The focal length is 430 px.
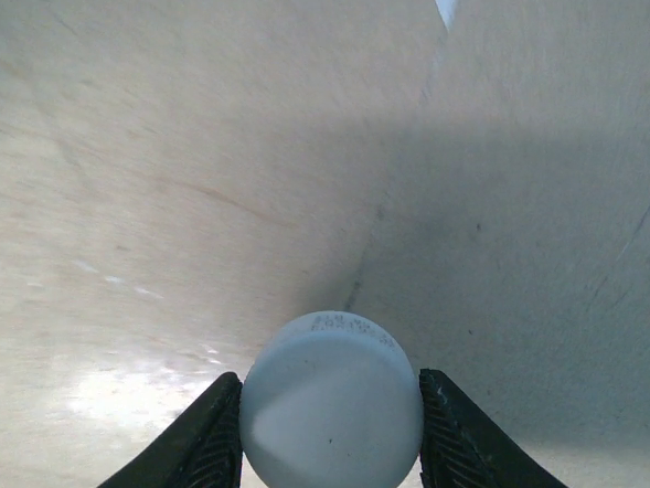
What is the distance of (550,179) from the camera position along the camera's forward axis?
111mm

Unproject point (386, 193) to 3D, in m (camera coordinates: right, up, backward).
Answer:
(0.016, 0.013, -0.114)

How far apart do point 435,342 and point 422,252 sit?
2.5 cm

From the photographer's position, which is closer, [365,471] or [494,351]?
[365,471]

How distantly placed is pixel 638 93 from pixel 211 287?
4.78 inches

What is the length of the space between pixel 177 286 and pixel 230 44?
0.066 meters

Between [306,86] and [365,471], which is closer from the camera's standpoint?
[365,471]

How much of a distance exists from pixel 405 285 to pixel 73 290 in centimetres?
9.3

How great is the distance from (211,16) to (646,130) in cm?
11.6

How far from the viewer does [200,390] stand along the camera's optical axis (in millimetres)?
120

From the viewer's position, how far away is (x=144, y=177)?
0.118 meters

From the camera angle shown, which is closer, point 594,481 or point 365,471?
point 365,471

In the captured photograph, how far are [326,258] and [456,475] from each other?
61 millimetres

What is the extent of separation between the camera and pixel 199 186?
0.117 meters

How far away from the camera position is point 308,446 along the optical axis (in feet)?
0.279

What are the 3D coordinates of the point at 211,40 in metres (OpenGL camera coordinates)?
(-0.030, 0.054, -0.115)

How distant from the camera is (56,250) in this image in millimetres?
121

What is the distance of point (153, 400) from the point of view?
0.121 meters

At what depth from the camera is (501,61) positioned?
0.110 meters

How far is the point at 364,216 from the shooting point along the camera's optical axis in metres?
0.115

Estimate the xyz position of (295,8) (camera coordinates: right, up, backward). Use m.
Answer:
(-0.008, 0.062, -0.113)
